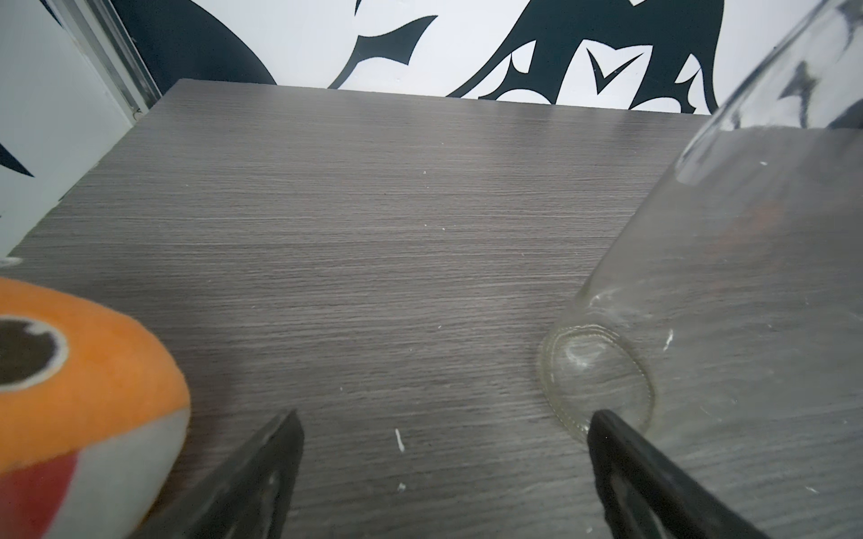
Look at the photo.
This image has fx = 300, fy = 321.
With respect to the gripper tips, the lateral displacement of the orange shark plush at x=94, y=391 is 10.9 cm to the left.
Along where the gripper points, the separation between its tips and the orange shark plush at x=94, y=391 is 0.5 cm.
